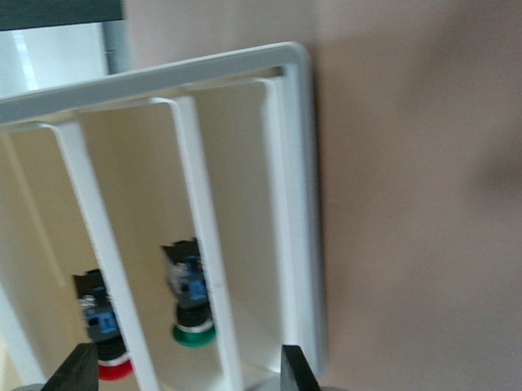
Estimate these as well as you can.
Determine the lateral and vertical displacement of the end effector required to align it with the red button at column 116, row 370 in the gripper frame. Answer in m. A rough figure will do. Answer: left by 0.06 meters / down by 0.05 meters
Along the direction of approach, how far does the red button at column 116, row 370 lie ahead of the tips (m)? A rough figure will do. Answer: roughly 0.11 meters
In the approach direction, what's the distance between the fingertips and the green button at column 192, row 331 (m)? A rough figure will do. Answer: roughly 0.12 meters
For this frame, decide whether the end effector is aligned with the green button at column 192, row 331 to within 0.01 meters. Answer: no
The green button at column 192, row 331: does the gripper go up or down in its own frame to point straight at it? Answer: down
